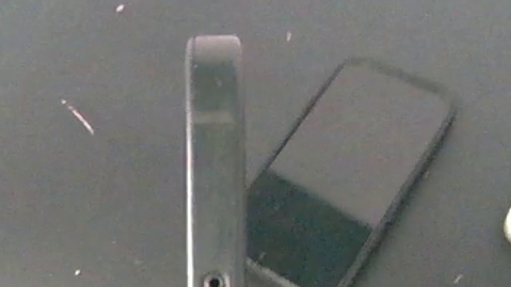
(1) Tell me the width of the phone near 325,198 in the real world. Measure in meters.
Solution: Something like 0.073 m.
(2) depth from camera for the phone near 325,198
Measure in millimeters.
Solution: Roughly 307 mm from the viewpoint.
